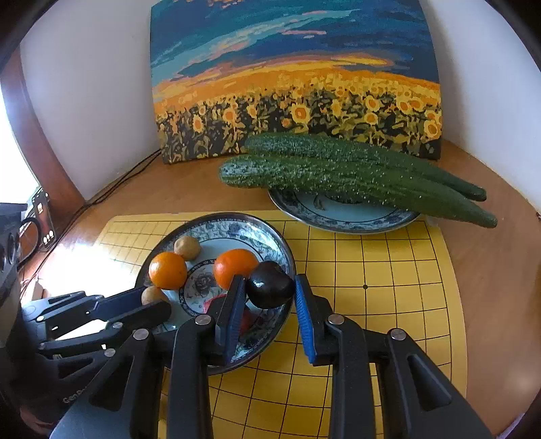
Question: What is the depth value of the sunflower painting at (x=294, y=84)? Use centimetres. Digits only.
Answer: 24.5

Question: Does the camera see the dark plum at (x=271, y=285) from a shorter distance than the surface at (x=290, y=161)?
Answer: Yes.

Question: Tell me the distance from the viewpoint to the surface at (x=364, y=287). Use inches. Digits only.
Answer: 5.6

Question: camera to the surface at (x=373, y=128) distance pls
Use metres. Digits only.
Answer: 0.245

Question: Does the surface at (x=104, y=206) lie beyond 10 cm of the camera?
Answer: Yes.

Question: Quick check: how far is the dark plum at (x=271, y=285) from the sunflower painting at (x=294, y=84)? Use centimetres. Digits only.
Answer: 27.1

